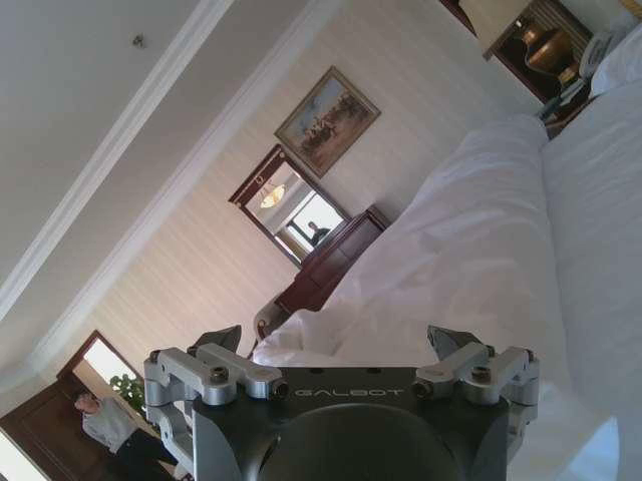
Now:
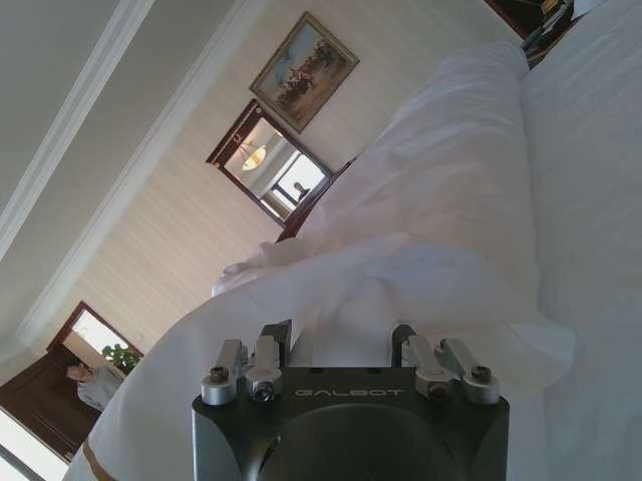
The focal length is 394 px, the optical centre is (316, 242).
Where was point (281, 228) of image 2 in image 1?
[297, 269]
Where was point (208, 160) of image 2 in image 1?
[230, 200]
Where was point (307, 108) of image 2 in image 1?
[329, 155]
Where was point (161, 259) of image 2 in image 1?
[177, 292]
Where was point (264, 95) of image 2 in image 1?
[288, 141]
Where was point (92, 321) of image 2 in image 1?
[104, 350]
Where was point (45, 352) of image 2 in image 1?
[55, 379]
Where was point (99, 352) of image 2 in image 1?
[107, 382]
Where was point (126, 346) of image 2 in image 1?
[135, 377]
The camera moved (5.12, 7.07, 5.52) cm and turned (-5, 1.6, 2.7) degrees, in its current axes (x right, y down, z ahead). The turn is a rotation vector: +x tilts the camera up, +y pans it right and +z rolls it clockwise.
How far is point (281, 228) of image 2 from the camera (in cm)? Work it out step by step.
Same point in image 1: (297, 269)
Lens distortion: small
With the camera's turn undone = (297, 269) rotated by (5, -1.6, -2.7) degrees = (286, 236)
Parallax in y = 236 - 228 = 8 px, too small to triangulate
Depth by eye ≈ 382.0 cm
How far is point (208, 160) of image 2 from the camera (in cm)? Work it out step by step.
Same point in image 1: (230, 200)
Lens distortion: small
With the camera's turn undone = (230, 200) rotated by (5, -1.6, -2.7) degrees = (214, 169)
Parallax in y = 169 - 160 = 9 px, too small to triangulate
Depth by eye ≈ 366.8 cm
